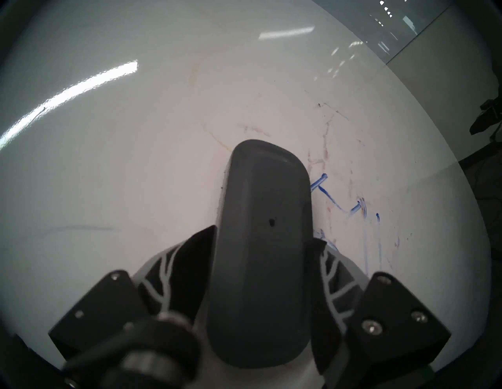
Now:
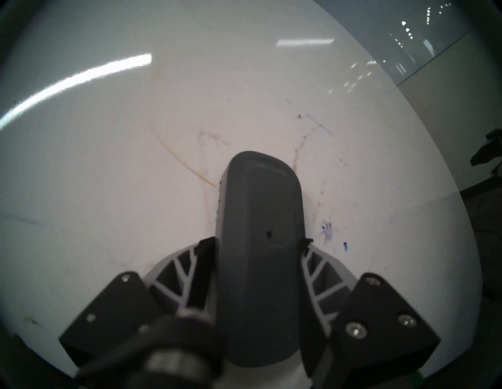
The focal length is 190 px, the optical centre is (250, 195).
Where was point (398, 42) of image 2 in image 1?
[379, 22]
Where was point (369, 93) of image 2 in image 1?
[368, 76]
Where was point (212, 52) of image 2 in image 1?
[231, 51]
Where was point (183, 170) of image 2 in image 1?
hidden
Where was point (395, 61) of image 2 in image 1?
[377, 40]
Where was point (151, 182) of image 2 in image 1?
[212, 176]
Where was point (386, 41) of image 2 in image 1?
[368, 22]
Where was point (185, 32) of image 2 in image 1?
[201, 33]
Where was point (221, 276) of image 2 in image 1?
moved
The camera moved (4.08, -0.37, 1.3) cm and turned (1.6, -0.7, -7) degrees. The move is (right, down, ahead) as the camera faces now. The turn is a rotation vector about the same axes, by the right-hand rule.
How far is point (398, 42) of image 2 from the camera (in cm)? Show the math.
Match in image 1: (379, 22)
Lens distortion: too large to triangulate
Depth by eye ≈ 117.0 cm
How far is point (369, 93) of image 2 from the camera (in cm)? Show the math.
Match in image 1: (368, 76)
Lens distortion: too large to triangulate
Depth by eye ≈ 33.4 cm
